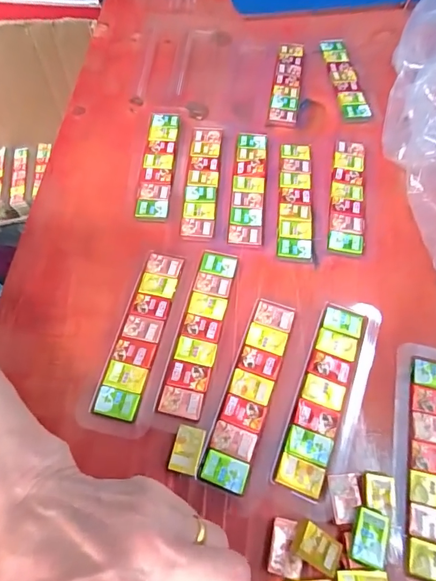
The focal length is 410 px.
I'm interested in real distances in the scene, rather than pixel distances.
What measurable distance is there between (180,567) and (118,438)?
87 millimetres

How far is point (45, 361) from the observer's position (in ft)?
0.888

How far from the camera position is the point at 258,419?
0.821ft

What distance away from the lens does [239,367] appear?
266mm

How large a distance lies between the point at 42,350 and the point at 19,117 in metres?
0.594

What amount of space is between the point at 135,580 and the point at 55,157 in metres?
0.327

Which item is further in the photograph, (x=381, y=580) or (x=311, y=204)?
(x=311, y=204)

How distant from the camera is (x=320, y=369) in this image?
266 millimetres

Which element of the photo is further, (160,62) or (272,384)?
(160,62)

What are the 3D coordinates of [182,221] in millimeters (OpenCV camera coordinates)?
(-28, -55, 320)

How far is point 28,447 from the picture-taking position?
8.37 inches

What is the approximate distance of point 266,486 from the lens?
234 mm

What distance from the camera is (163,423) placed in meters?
0.249

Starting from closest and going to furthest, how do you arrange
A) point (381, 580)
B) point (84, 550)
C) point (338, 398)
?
point (84, 550), point (381, 580), point (338, 398)

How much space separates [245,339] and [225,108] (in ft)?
0.817

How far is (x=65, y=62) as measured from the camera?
61.6 centimetres

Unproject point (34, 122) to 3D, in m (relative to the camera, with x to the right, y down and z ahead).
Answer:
(-0.328, -0.299, 0.710)

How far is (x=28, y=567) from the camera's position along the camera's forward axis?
0.178 m

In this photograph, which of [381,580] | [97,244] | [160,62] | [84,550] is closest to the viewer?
[84,550]

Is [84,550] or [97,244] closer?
[84,550]

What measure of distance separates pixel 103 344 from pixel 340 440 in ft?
0.530

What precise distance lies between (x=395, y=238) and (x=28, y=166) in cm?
67.7

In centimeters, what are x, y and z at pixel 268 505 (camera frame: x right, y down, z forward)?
(2.8, 11.9, 23.0)
